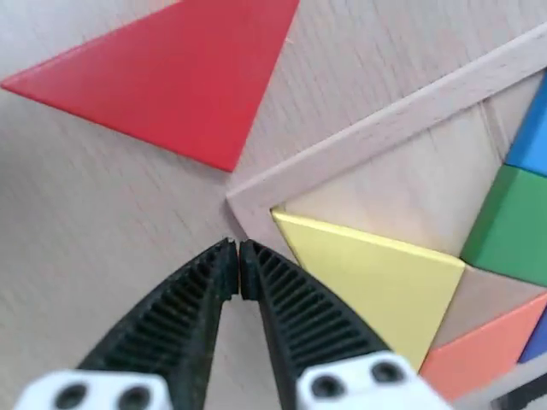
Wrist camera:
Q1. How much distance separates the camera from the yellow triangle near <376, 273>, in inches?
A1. 5.2in

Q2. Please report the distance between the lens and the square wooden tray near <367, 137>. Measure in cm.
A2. 12.2cm

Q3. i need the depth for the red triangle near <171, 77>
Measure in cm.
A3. 11.3cm

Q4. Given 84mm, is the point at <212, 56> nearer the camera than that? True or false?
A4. false

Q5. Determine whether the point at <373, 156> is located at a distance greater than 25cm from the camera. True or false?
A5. false

